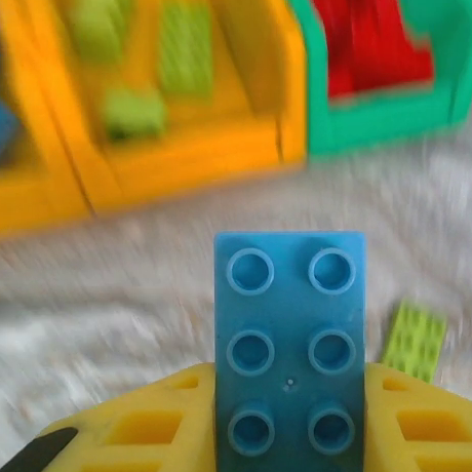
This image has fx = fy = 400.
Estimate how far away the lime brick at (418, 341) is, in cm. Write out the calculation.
Real size ≈ 3.4 cm
Edges: (387, 329), (441, 350)
Size in the image = sqrt((441 - 387)^2 + (350 - 329)^2) = 58 px
Distance = focal length * real size / size in the image = 400 * 3.4 / 58 = 23.4 cm
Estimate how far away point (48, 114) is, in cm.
17.1
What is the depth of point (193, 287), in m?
0.231
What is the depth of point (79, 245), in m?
0.225
